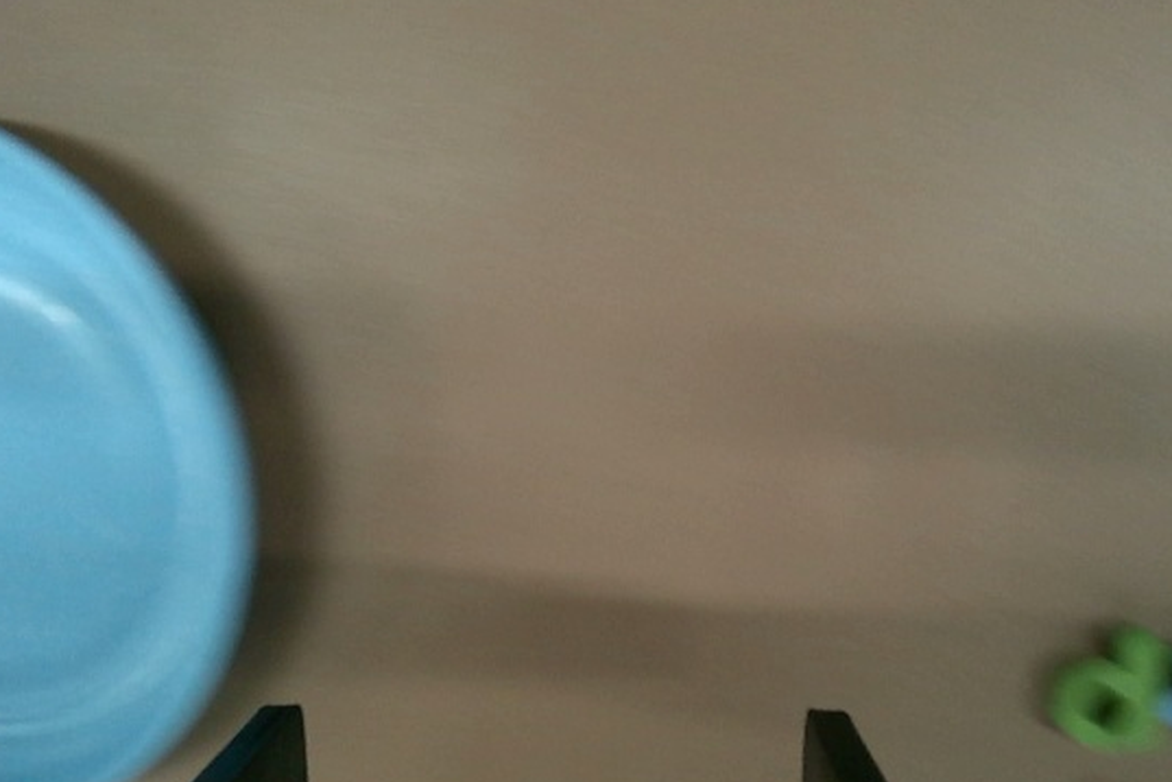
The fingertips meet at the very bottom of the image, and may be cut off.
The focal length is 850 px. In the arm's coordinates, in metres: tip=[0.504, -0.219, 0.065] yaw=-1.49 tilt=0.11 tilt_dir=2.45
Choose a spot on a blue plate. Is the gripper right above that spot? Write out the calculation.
Blue plate: pixel (79, 481)
Where the gripper would land: (589, 618)
Offset right in the image ≈ -0.142 m
Offset up in the image ≈ 0.041 m
Image right, in the arm's axes = (cos(yaw), sin(yaw)) = (cos(-1.49), sin(-1.49)) = (0.081, -0.997)
Image up, in the arm's axes = (-sin(yaw), cos(yaw)) = (0.997, 0.081)
Move = offset right × image right + offset up × image up = -0.142 × (0.081, -0.997) + 0.041 × (0.997, 0.081) = (0.029, 0.145) m
Goal = tip + move = (0.504, -0.219) + (0.029, 0.145) = (0.533, -0.074) m
Distance to move = √(0.029² + 0.145²) = 0.148 m
Lined up (within 0.02 m)? 0.148 ≥ 0.02, so no
